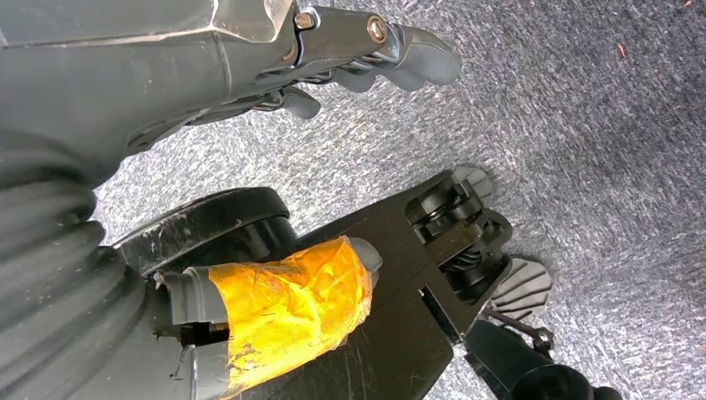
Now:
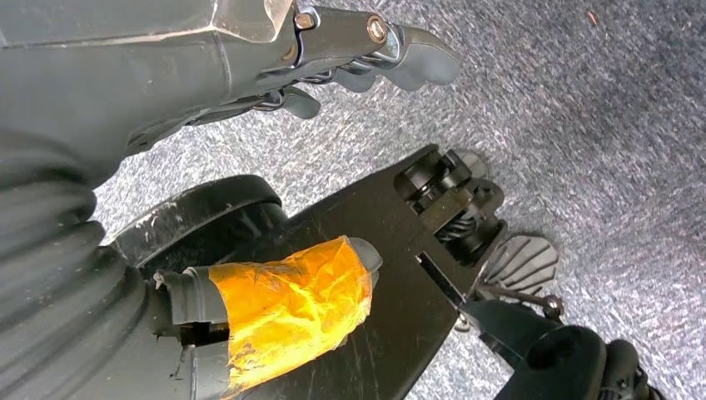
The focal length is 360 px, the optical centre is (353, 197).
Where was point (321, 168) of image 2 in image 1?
[328, 165]
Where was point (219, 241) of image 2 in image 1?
[225, 257]
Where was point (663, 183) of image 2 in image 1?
[667, 226]
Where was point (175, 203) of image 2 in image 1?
[184, 215]
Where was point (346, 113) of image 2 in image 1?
[360, 112]
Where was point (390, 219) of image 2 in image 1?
[398, 249]
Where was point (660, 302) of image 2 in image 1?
[647, 341]
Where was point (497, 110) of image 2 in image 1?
[512, 130]
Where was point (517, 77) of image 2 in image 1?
[536, 100]
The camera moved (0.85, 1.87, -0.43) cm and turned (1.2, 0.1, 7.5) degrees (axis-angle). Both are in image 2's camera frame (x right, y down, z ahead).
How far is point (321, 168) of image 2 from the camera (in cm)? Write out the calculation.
Match in image 1: (328, 165)
Lens distortion: small
With the camera's turn undone = (328, 165) rotated by (-1.2, -0.1, -7.5) degrees = (324, 176)
Shift in y = 176 - 168 = 8 px, too small to triangulate
Depth ~ 106.1 cm
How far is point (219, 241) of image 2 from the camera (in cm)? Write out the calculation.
Match in image 1: (225, 257)
Lens distortion: small
With the camera's turn undone = (225, 257) rotated by (-1.2, -0.1, -7.5) degrees = (233, 281)
Shift in y = 281 - 241 = 40 px
Pixels from centre = 281 - 197 = 84 px
Depth = (focal length * move down - pixels from centre * move ahead) / shift = (360 * 1.87 - 84 * (-0.43)) / 40 = (673.2 - (-36.12)) / 40 = 709.32 / 40 = 17.7 cm
